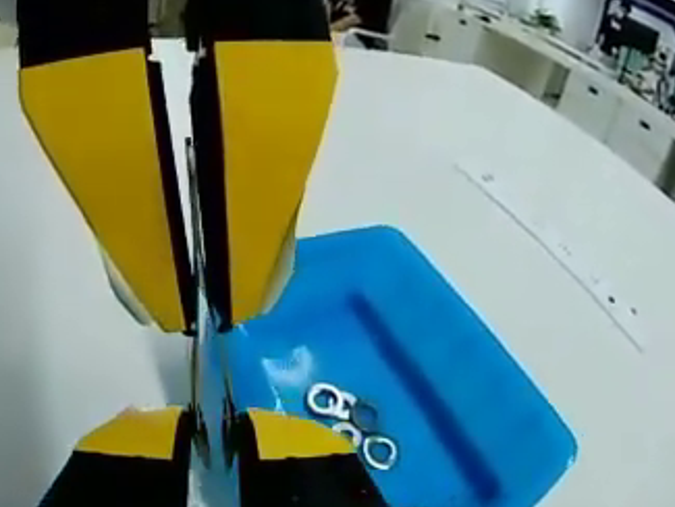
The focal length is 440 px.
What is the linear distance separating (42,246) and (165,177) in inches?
9.09

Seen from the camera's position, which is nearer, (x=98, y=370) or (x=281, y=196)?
(x=281, y=196)

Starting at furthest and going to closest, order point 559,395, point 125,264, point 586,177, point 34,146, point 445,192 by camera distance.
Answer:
point 586,177 → point 445,192 → point 34,146 → point 559,395 → point 125,264

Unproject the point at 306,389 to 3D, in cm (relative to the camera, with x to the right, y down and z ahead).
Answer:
(-1.3, 6.8, 21.5)

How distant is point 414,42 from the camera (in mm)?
3931

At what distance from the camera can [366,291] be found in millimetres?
270

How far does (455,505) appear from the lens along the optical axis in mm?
184

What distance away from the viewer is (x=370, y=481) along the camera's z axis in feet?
0.255

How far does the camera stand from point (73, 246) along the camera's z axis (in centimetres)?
24.0

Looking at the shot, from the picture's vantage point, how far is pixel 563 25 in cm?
497.0

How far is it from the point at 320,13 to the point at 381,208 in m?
0.306

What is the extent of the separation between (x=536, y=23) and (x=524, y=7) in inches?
27.62

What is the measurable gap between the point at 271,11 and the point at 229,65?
0.48 inches

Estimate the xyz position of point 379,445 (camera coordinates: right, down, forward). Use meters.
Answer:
(0.024, 0.093, 0.200)

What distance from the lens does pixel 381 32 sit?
212.1cm

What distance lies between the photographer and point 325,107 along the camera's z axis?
0.067 m

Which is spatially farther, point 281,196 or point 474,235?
point 474,235

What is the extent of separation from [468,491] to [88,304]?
0.738 feet

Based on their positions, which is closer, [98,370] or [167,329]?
[167,329]

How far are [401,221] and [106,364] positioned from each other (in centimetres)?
25.3

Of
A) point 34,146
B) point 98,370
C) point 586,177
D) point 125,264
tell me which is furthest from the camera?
point 586,177

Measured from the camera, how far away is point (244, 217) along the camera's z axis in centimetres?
6.7

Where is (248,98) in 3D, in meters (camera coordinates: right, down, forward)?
(-0.013, -0.023, 0.063)
